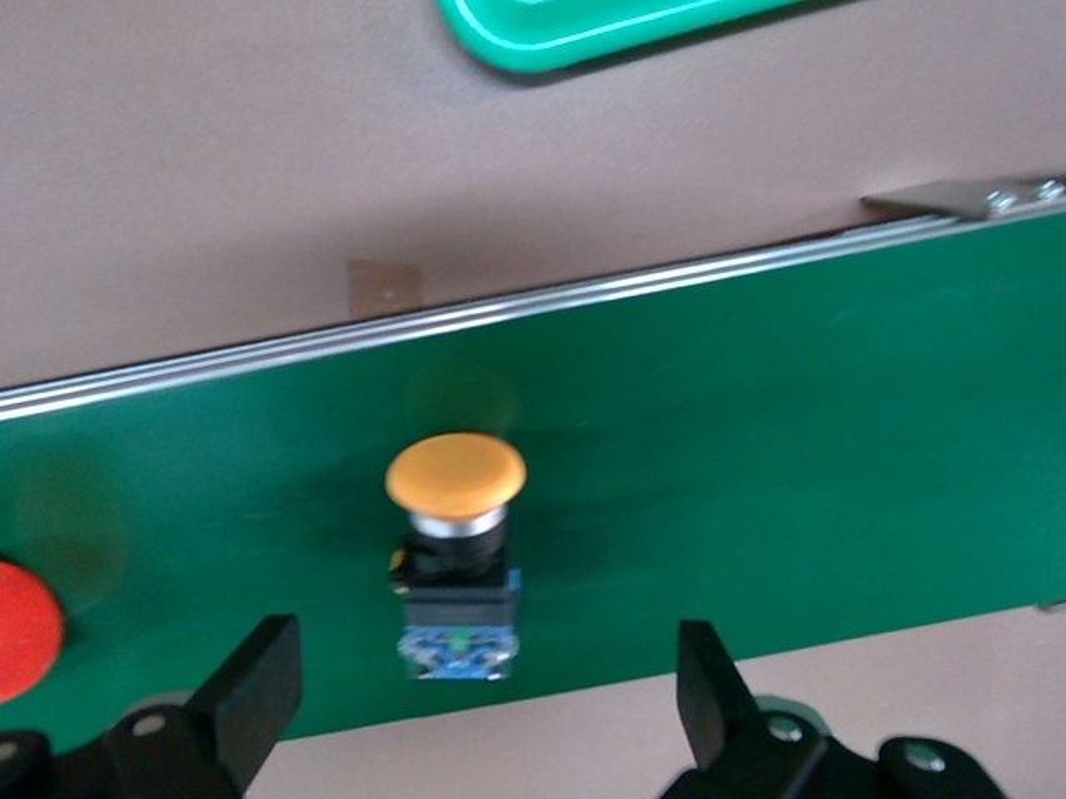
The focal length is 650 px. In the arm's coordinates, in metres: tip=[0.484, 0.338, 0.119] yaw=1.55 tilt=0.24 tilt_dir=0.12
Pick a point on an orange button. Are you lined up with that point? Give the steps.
Orange button: at (30, 616)
Where the gripper would land: (496, 565)
Error right in the image ≈ -0.156 m
Error up in the image ≈ -0.025 m
Image right, in the arm's axes = (cos(yaw), sin(yaw)) = (cos(1.55), sin(1.55)) = (0.021, 1.000)
Image up, in the arm's axes = (-sin(yaw), cos(yaw)) = (-1.000, 0.021)
Move = error right · image right + error up · image up = -0.156 · (0.021, 1.000) + (-0.025) · (-1.000, 0.021) = (0.022, -0.157) m
Target = tip + move = (0.484, 0.338) + (0.022, -0.157) = (0.506, 0.181) m
Length of the move = √(0.022² + (-0.157)²) = 0.159 m
Lined up (within 0.02 m)? 0.159 ≥ 0.02, so no
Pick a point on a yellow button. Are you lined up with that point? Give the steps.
Yellow button: at (457, 475)
Where the gripper would land: (496, 565)
Error right in the image ≈ -0.011 m
Error up in the image ≈ 0.027 m
Image right, in the arm's axes = (cos(yaw), sin(yaw)) = (cos(1.55), sin(1.55)) = (0.021, 1.000)
Image up, in the arm's axes = (-sin(yaw), cos(yaw)) = (-1.000, 0.021)
Move = error right · image right + error up · image up = -0.011 · (0.021, 1.000) + 0.027 · (-1.000, 0.021) = (-0.027, -0.010) m
Target = tip + move = (0.484, 0.338) + (-0.027, -0.010) = (0.457, 0.328) m
Length of the move = √((-0.027)² + (-0.010)²) = 0.029 m
Lined up (within 0.02 m)? 0.029 ≥ 0.02, so no
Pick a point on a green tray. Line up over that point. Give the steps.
Green tray: at (520, 34)
Where the gripper would land: (496, 565)
Error right in the image ≈ 0.013 m
Error up in the image ≈ 0.152 m
Image right, in the arm's axes = (cos(yaw), sin(yaw)) = (cos(1.55), sin(1.55)) = (0.021, 1.000)
Image up, in the arm's axes = (-sin(yaw), cos(yaw)) = (-1.000, 0.021)
Move = error right · image right + error up · image up = 0.013 · (0.021, 1.000) + 0.152 · (-1.000, 0.021) = (-0.152, 0.016) m
Target = tip + move = (0.484, 0.338) + (-0.152, 0.016) = (0.332, 0.354) m
Length of the move = √((-0.152)² + 0.016²) = 0.153 m
Lined up to begin with (within 0.02 m)? 0.153 ≥ 0.02, so no
